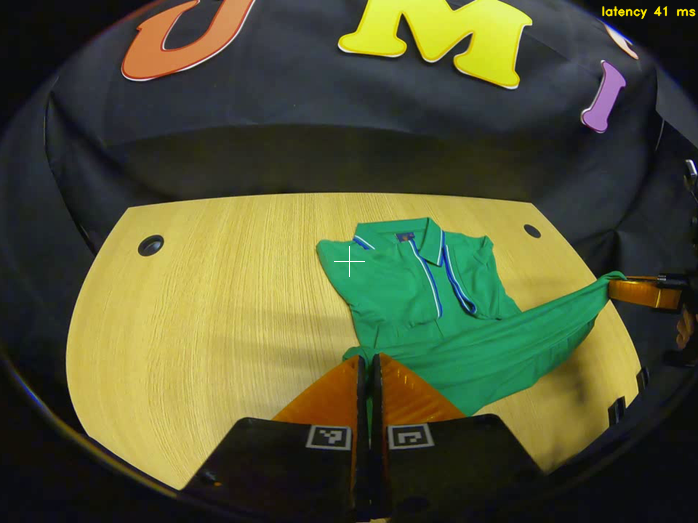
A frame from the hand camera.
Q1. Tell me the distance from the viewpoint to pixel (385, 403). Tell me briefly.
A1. Roughly 87 millimeters.

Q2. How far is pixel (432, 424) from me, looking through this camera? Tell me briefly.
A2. Maybe 61 millimeters.

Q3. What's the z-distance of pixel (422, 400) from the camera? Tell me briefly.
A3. Roughly 86 millimeters from the viewpoint.

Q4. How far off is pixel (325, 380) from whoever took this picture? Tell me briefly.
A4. Approximately 108 millimeters.

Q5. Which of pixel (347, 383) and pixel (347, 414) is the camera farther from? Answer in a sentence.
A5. Pixel (347, 383) sits farther back.

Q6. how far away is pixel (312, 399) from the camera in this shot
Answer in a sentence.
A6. It's 90 millimeters away.

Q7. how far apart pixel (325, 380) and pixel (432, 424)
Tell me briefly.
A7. Roughly 63 millimeters in a straight line.

